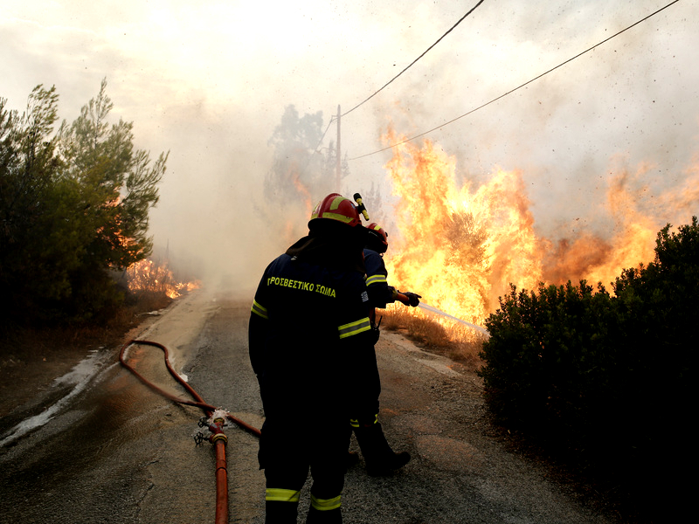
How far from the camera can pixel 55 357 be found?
7835 mm

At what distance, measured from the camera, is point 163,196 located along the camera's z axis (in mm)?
47244

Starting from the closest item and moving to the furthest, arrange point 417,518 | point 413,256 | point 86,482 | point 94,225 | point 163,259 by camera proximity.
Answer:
1. point 417,518
2. point 86,482
3. point 94,225
4. point 413,256
5. point 163,259

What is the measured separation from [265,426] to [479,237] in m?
13.3

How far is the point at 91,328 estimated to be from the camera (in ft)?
32.0

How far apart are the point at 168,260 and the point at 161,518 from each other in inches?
1342

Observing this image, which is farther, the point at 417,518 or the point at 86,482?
the point at 86,482

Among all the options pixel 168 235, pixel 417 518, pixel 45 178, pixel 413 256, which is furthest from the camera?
pixel 168 235

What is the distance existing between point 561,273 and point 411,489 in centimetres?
1415

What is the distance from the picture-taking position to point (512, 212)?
48.3ft

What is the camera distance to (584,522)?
2680 mm

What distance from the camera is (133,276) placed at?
2153 centimetres

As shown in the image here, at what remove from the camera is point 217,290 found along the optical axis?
23.5 m

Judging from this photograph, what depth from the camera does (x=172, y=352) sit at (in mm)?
8273

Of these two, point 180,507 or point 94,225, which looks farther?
point 94,225

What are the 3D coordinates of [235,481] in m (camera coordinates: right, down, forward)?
(-0.89, 1.73, 3.29)

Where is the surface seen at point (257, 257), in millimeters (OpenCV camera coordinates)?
(-8170, -430, 37186)

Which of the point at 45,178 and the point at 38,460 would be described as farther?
the point at 45,178

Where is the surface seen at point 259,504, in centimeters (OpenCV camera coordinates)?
(-64, 173, 299)

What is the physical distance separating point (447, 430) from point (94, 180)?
10896mm

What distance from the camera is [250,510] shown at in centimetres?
291

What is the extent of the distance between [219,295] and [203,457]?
17.0 meters

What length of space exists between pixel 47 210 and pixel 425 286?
1005 centimetres
